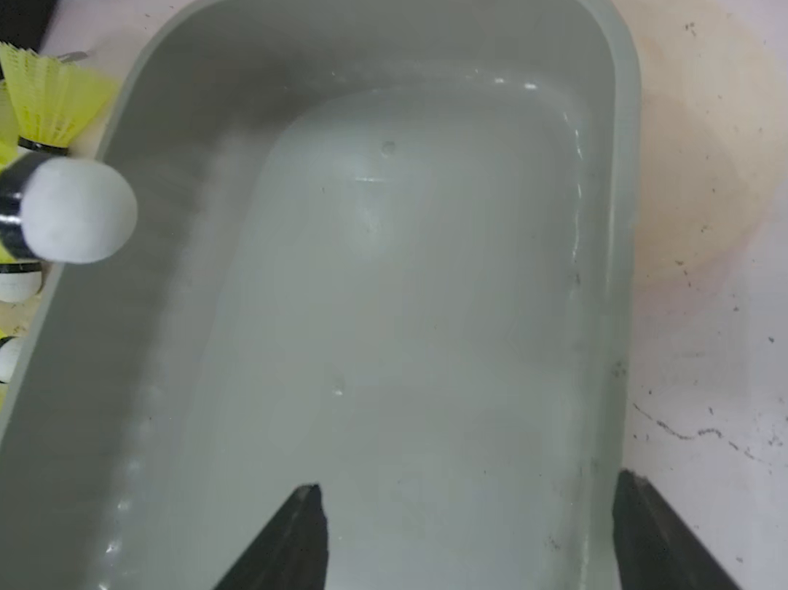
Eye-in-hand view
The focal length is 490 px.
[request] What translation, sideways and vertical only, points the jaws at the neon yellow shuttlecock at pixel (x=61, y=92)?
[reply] 0.266 meters left, 0.021 meters up
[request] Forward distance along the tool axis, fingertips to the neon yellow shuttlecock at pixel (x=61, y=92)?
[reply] ~0.257 meters
